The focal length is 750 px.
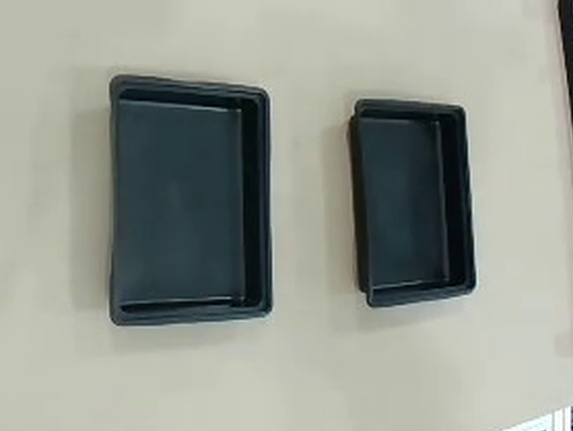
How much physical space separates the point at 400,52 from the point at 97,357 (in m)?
0.41

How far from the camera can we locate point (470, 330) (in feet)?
2.52

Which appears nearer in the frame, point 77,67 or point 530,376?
point 77,67

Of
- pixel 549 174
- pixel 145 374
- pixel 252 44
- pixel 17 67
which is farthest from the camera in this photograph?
pixel 549 174

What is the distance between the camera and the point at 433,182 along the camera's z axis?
2.443 ft

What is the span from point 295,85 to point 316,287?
18.3cm

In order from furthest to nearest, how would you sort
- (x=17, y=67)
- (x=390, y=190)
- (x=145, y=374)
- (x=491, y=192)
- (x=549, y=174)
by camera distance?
(x=549, y=174) → (x=491, y=192) → (x=390, y=190) → (x=145, y=374) → (x=17, y=67)

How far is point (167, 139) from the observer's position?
59.7 cm

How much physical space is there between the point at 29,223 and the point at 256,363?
23.0cm

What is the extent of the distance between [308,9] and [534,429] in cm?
69.7

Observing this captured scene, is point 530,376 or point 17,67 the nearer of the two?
point 17,67

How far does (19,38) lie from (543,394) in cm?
68.4

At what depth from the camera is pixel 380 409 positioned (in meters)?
0.70

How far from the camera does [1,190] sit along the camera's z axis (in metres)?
0.53

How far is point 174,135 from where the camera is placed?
0.60m

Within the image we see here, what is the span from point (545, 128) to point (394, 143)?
0.24m

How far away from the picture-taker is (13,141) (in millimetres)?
532

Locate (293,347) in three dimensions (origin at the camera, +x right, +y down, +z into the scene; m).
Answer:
(0.007, 0.117, 0.655)

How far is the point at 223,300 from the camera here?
2.019 feet

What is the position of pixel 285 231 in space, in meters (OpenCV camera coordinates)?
(-0.001, 0.014, 0.654)

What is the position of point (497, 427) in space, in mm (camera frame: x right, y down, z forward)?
(238, 236, 787)

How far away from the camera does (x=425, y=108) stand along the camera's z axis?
27.91 inches

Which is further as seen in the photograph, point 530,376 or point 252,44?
point 530,376
